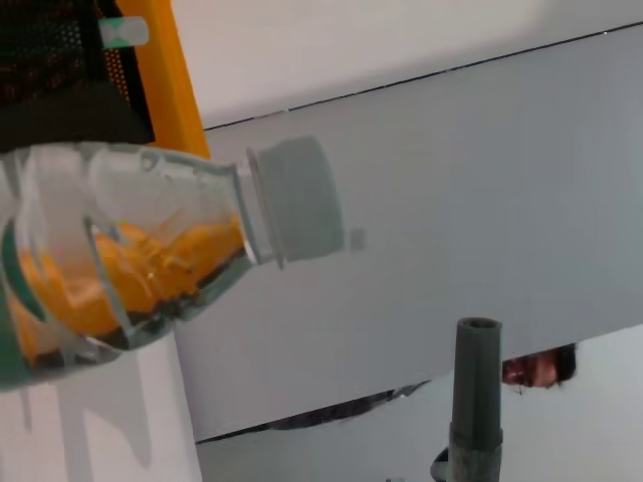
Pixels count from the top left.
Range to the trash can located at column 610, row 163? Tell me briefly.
No trash can in view, so I can't say.

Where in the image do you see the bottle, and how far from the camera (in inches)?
column 121, row 251, 5.3 inches

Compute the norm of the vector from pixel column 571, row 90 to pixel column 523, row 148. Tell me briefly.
Between pixel column 571, row 90 and pixel column 523, row 148, the distance is 4.4 inches.

